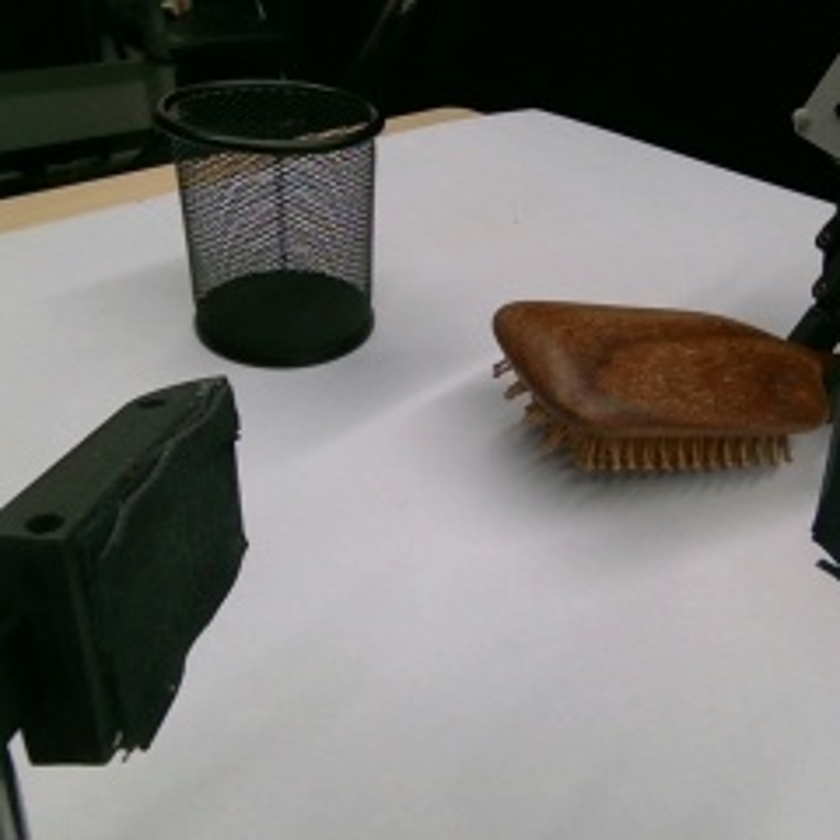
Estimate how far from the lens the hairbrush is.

28.2cm

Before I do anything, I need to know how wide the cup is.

7.6cm

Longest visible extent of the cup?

12.6cm

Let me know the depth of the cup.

29.3cm

